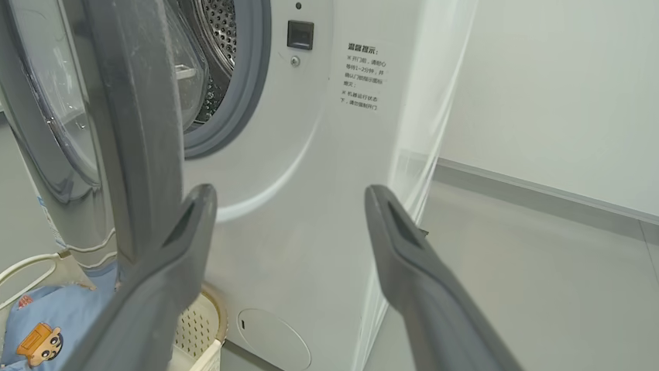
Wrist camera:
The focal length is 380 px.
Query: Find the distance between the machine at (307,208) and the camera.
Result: 35.9 centimetres.
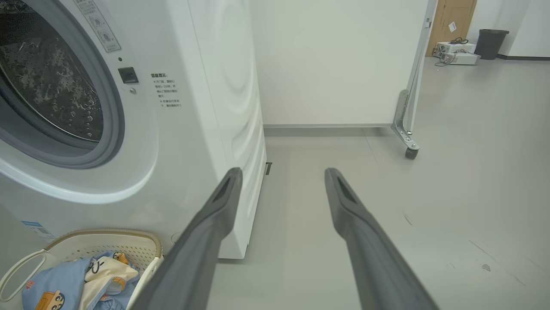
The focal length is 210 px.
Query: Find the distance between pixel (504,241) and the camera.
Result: 52.9 centimetres.
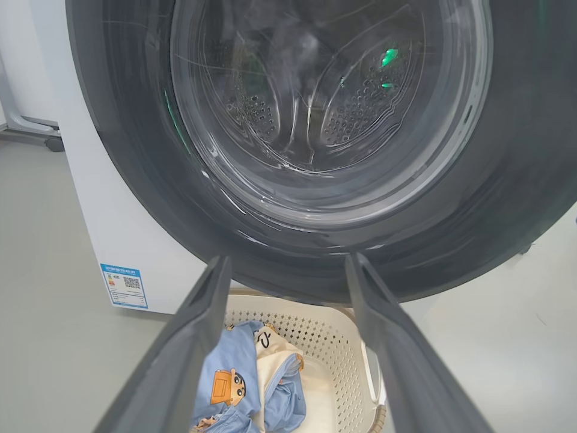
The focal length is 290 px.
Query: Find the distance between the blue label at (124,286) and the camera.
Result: 50.7 centimetres.
